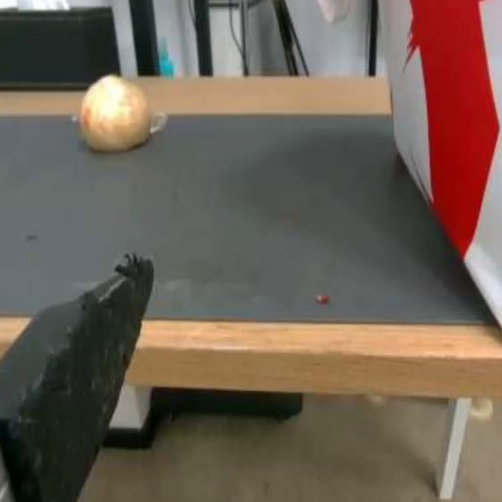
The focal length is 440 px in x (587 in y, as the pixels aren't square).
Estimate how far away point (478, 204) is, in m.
0.25
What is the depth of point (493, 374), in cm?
26.5
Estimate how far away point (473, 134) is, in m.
0.24
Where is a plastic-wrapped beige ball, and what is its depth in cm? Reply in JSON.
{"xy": [115, 118], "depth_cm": 47.6}
